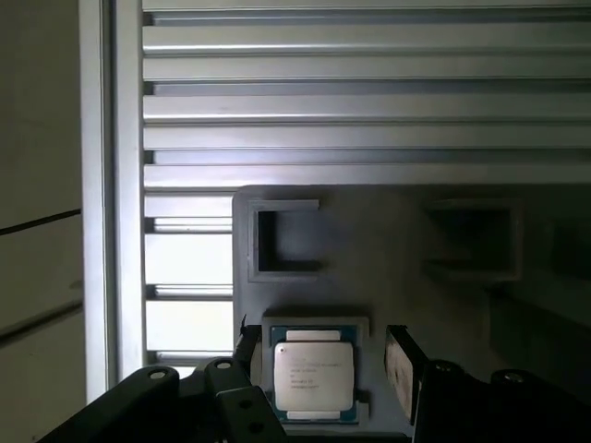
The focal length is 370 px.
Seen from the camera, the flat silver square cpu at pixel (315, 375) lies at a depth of 19.3cm.
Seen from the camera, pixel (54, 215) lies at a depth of 104.2cm.
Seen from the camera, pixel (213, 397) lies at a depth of 9.2cm.
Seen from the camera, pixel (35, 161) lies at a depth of 103.3cm.
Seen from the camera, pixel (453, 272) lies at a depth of 17.3cm.
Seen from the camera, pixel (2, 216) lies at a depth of 104.0cm.
